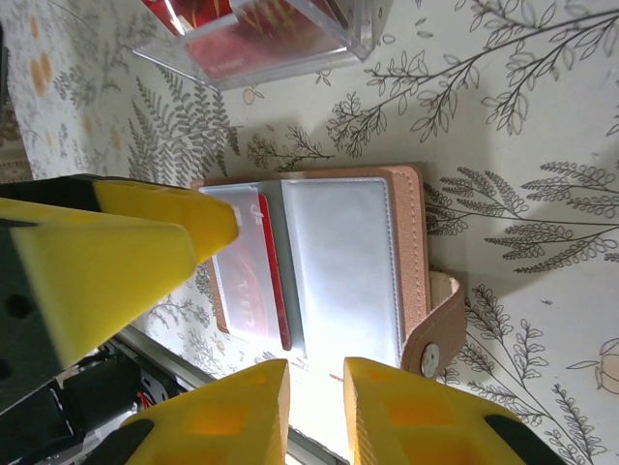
Please estimate the fingertips' distance from the card holder at (x=362, y=291). (Unit: m) Tell me briefly.
My estimate: 0.070 meters.

